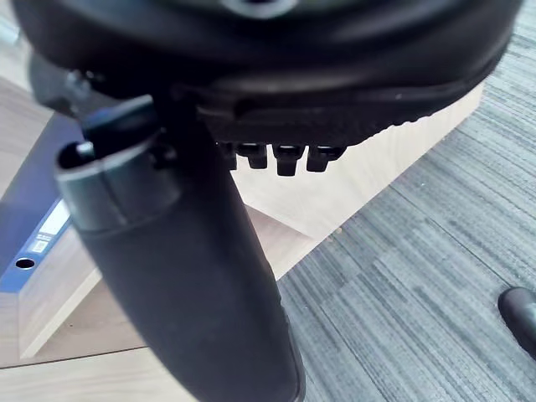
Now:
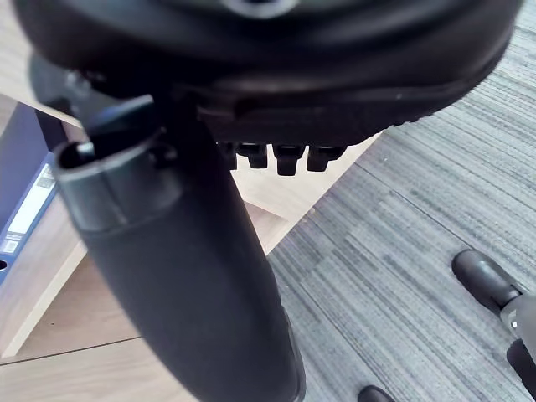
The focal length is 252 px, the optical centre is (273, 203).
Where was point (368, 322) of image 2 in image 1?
[393, 356]
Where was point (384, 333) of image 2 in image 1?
[410, 371]
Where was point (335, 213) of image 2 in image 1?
[363, 236]
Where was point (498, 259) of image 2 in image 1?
out of view
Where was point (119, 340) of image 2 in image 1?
[132, 347]
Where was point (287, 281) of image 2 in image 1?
[307, 302]
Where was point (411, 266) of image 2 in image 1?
[444, 302]
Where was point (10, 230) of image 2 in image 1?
[41, 231]
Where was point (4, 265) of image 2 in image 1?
[31, 263]
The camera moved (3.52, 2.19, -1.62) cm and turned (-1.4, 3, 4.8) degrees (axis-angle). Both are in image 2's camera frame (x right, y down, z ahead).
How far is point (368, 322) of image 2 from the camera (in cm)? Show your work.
Match in image 1: (393, 356)
Lens distortion: small
Without the rotation = (393, 356) rotated by (1.4, -3, -4.8) degrees = (387, 335)
Shift in x = 387 - 368 = 19 px
Pixels from centre = 387 - 273 = 114 px
Depth = (focal length * move right - pixels from centre * move ahead) / shift = (252 * 3.52 - 114 * (-1.62)) / 19 = (887.04 - (-184.68)) / 19 = 1071.72 / 19 = 56.4 cm
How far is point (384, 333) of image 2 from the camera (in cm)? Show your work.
Match in image 1: (410, 371)
Lens distortion: small
Without the rotation = (410, 371) rotated by (1.4, -3, -4.8) degrees = (404, 347)
Shift in x = 404 - 384 = 20 px
Pixels from centre = 404 - 273 = 131 px
Depth = (focal length * move right - pixels from centre * move ahead) / shift = (252 * 3.52 - 131 * (-1.62)) / 20 = (887.04 - (-212.22)) / 20 = 1099.26 / 20 = 55.0 cm
